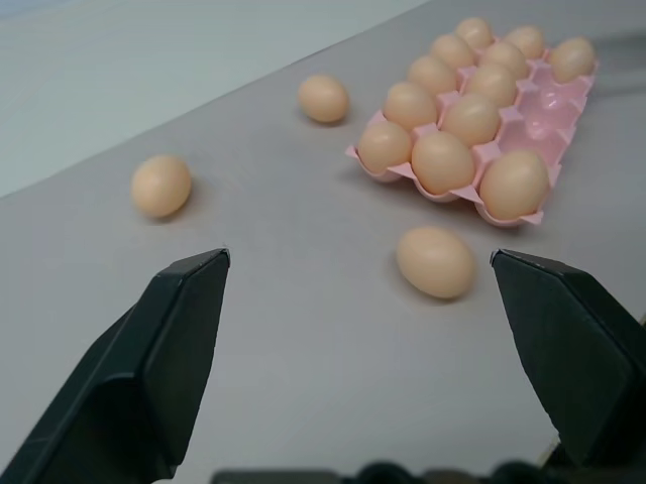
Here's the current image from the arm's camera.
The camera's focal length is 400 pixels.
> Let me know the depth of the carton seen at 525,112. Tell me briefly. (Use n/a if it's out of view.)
Approximately 32.3 centimetres.
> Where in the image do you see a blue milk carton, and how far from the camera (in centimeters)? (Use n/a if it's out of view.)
n/a
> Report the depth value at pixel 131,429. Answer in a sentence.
It's roughly 6.2 centimetres from the lens.
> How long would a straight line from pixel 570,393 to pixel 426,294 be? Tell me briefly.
Estimated: 17.1 centimetres.
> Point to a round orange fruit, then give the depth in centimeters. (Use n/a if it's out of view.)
n/a
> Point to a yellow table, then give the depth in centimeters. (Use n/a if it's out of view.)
n/a
